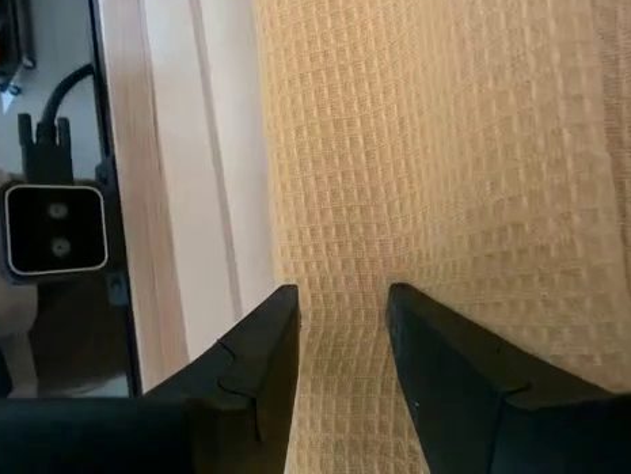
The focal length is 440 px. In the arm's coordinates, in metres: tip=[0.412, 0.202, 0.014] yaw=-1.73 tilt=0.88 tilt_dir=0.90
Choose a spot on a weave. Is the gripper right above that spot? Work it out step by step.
Weave: pixel (447, 177)
Where the gripper would land: (384, 302)
Gap right in the image ≈ 0.019 m
Gap up in the image ≈ 0.032 m
Image right, in the arm's axes = (cos(yaw), sin(yaw)) = (cos(-1.73), sin(-1.73)) = (-0.159, -0.987)
Image up, in the arm's axes = (-sin(yaw), cos(yaw)) = (0.987, -0.159)
Move = gap right × image right + gap up × image up = 0.019 × (-0.159, -0.987) + 0.032 × (0.987, -0.159) = (0.029, -0.024) m
New position = tip + move = (0.412, 0.202) + (0.029, -0.024) = (0.441, 0.178) m
Length of the move = √(0.029² + (-0.024)²) = 0.038 m
Lined up (within 0.02 m)? 0.038 ≥ 0.02, so no
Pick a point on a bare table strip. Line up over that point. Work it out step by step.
Bare table strip: pixel (182, 189)
Where the gripper would land: (384, 302)
Gap right in the image ≈ -0.104 m
Gap up in the image ≈ 0.039 m
Image right, in the arm's axes = (cos(yaw), sin(yaw)) = (cos(-1.73), sin(-1.73)) = (-0.159, -0.987)
Image up, in the arm's axes = (-sin(yaw), cos(yaw)) = (0.987, -0.159)
Move = gap right × image right + gap up × image up = -0.104 × (-0.159, -0.987) + 0.039 × (0.987, -0.159) = (0.055, 0.096) m
New position = tip + move = (0.412, 0.202) + (0.055, 0.096) = (0.467, 0.298) m
Length of the move = √(0.055² + 0.096²) = 0.111 m
Already lined up (within 0.02 m)? 0.111 ≥ 0.02, so no
